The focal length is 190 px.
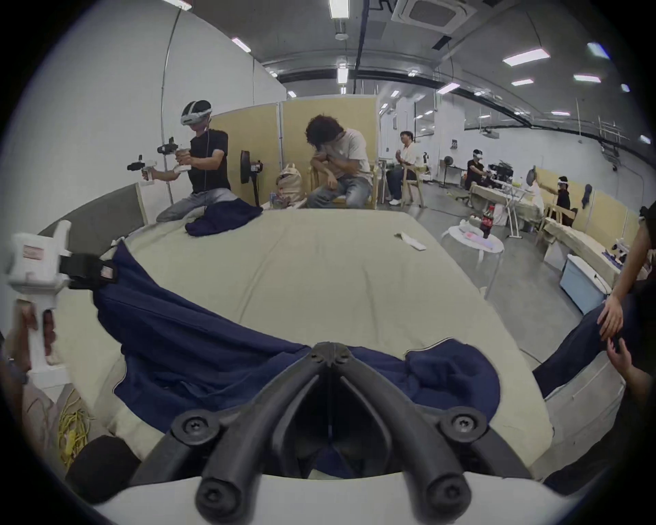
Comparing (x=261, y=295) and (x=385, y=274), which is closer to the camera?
(x=261, y=295)

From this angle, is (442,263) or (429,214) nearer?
(442,263)

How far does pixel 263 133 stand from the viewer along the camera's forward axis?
169.4 cm

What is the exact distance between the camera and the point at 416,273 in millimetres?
506

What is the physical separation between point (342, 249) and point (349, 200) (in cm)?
82.1

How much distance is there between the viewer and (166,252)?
64.7 centimetres

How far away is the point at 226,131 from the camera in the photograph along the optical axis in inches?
64.11

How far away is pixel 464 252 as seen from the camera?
797 mm

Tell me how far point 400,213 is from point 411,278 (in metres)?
0.67

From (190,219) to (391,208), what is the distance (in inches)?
109.20

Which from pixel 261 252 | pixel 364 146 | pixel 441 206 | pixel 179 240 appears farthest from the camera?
pixel 441 206

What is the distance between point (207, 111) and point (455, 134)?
27.447ft

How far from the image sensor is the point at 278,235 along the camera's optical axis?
0.74 metres

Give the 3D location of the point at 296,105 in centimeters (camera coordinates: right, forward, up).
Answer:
(-32.6, 154.9, 160.2)

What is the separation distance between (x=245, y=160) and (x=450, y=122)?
7.98 m

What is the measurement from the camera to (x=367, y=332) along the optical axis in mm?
339

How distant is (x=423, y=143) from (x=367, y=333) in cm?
814.9

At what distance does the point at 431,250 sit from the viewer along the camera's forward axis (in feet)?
2.07

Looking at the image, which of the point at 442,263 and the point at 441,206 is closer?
the point at 442,263

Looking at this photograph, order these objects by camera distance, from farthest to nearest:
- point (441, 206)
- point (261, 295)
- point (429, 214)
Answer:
point (441, 206) → point (429, 214) → point (261, 295)

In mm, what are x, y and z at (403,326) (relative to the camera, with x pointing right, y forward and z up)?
(147, 347, -123)

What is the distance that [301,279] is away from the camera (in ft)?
1.59

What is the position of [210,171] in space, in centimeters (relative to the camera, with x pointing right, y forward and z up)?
(-87.0, 117.6, 67.9)
